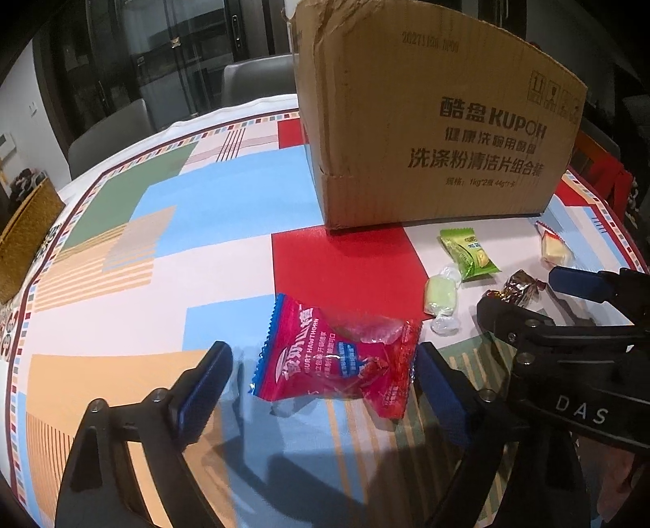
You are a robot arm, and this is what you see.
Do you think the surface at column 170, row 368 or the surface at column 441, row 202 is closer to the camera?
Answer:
The surface at column 170, row 368.
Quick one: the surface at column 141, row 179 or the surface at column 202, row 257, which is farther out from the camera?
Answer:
The surface at column 141, row 179.
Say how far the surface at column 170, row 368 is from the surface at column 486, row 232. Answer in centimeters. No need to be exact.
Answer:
24 centimetres.
